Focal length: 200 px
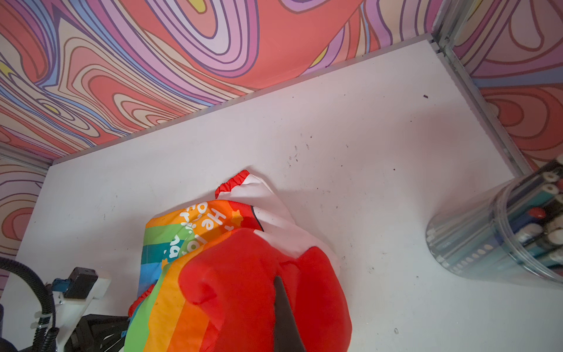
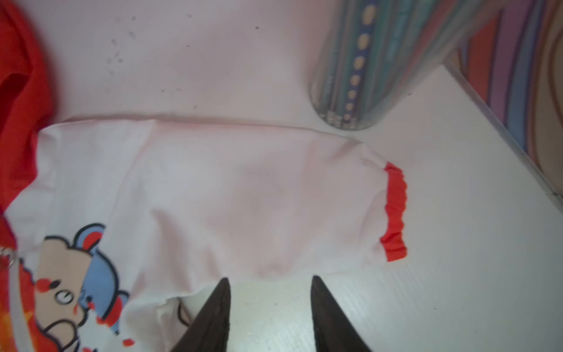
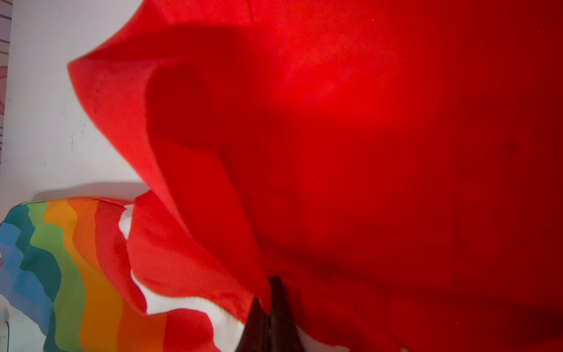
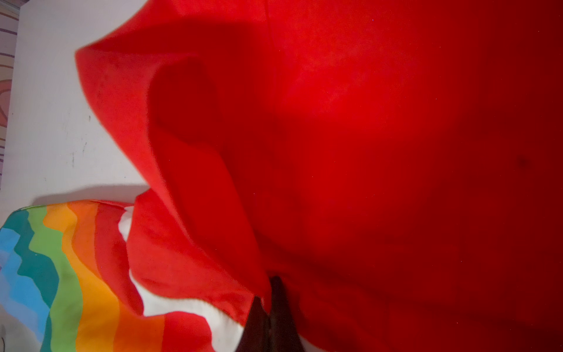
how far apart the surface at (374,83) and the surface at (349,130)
0.021 m

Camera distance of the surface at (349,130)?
0.092 m

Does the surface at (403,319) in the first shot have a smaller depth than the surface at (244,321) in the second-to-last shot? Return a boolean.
false

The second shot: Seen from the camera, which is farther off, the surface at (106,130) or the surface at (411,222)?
the surface at (106,130)

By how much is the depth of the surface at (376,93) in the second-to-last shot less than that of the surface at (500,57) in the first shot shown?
0.228 m

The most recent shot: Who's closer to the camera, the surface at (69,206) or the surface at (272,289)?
the surface at (272,289)

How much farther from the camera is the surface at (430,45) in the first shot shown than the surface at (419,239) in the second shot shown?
0.225 m

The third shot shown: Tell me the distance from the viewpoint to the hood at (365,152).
0.089 m

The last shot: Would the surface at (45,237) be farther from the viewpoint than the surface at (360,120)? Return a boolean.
true

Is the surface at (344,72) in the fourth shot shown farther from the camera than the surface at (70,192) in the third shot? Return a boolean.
false

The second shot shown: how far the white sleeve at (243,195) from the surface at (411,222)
0.164 m

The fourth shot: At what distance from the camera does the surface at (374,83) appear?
0.086 m

